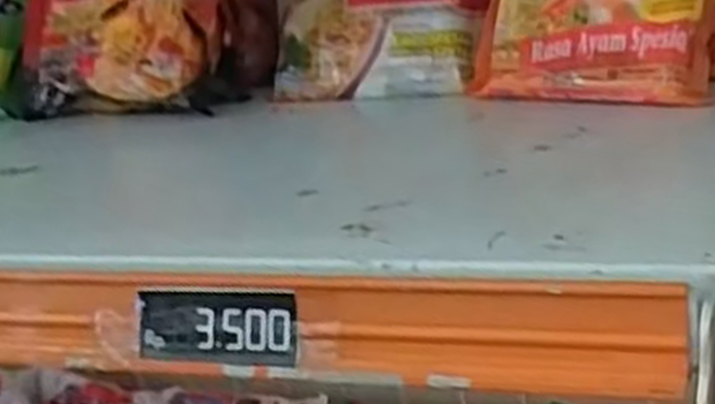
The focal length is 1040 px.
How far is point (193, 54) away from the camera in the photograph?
658 mm

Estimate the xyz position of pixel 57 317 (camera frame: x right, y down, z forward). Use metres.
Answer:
(-0.110, 0.043, 0.396)

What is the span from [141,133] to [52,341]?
0.984 ft

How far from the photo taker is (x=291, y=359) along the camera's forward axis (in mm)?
355

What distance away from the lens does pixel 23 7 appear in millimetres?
751

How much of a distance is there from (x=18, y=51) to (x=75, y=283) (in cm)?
39.7

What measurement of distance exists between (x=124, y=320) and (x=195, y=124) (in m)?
0.29

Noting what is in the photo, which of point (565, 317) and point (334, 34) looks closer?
point (565, 317)

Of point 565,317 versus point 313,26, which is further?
point 313,26

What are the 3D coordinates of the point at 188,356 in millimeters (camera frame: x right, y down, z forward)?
(-59, 55, 373)

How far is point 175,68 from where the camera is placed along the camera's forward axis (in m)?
0.65

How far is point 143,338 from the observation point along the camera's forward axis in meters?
0.38

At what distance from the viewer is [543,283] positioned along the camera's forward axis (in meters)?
0.31

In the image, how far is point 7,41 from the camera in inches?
29.58

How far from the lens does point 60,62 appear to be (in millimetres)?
700

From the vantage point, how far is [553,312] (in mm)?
308

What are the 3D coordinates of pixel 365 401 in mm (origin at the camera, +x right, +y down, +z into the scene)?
(6, 159, 824)

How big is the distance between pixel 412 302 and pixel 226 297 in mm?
71

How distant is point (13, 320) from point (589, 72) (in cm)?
30.2
